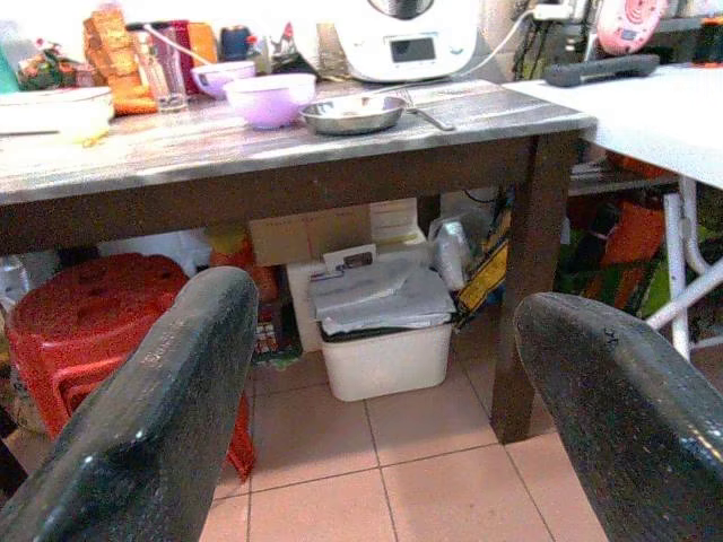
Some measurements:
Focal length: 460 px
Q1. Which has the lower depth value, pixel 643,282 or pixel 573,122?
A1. pixel 573,122

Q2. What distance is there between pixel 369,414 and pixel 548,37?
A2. 918mm

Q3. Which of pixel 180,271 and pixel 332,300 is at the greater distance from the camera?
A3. pixel 332,300

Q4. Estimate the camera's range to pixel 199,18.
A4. 948mm

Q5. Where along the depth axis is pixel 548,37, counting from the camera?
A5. 983mm

